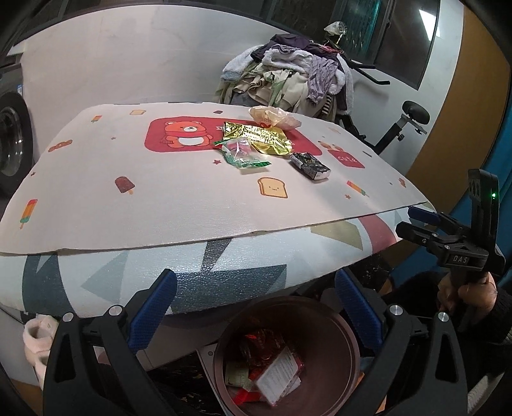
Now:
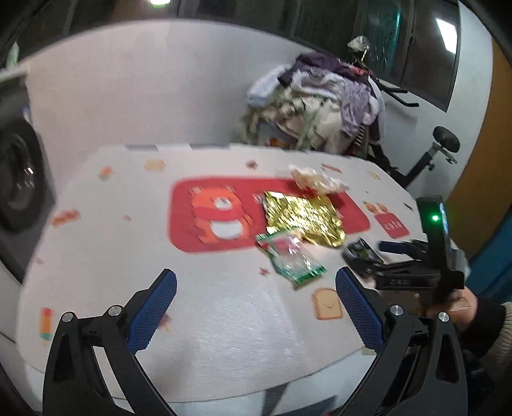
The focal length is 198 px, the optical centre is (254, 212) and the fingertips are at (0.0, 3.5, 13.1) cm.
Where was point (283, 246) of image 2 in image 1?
[234, 146]
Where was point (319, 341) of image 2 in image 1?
[262, 209]
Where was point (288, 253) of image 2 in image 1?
[237, 150]
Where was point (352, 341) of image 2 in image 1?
[297, 216]
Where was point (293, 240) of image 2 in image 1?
[243, 142]
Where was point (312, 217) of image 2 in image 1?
[262, 135]
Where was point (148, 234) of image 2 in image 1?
[128, 145]
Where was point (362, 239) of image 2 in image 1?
[309, 154]
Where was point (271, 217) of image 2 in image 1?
[227, 133]
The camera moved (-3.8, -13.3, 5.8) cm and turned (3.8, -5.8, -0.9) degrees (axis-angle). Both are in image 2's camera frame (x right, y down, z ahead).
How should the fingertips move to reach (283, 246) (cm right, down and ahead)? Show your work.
Match in image 1: (234, 146)
Lens distortion: small
Without the rotation = (234, 146) rotated by (-3.8, 5.8, 0.9) degrees = (255, 160)
Disparity in y = 160 - 246 = -86 px
Pixels from centre = 160 - 212 = -52 px
Depth = (focal length * move down - pixels from centre * move ahead) / disparity = (198 * (-13.3) - (-52) * 5.8) / (-86) = (-2633.4 - (-301.6)) / (-86) = -2331.8 / (-86) = 27.1 cm
Right of the camera = (x - centre x) * depth / focal length = (283 - 254) * 27.1 / 198 = 4.0 cm
Down from the camera = (y - centre y) * depth / focal length = (246 - 212) * 27.1 / 198 = 4.7 cm
From the fingertips = (right, down, depth) - fingertips = (4.0, 4.7, 27.1) - (0.0, 3.5, 13.1) = (4.0, 1.2, 14.0) cm
Between the fingers? no
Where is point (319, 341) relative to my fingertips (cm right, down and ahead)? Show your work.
Match in image 1: (262, 209)
Lens distortion: too large to triangulate
Depth by eye ≈ 17.9 cm
Right of the camera ≈ 7.4 cm
Down from the camera ≈ 14.5 cm
From the fingertips = (right, down, depth) - fingertips = (7.4, 14.5, 17.9) - (0.0, 3.5, 13.1) = (7.4, 11.0, 4.8) cm
Between the fingers? no
